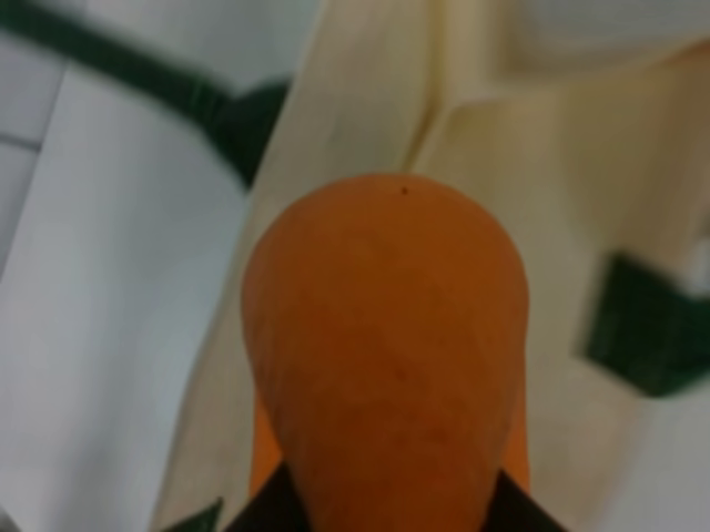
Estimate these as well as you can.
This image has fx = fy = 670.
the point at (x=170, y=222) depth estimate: 50.8 centimetres
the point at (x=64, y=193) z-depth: 59.3 centimetres
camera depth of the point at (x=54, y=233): 59.5 centimetres
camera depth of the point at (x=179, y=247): 49.9 centimetres
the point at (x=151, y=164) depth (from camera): 52.6 centimetres
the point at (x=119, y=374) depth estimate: 52.6 centimetres
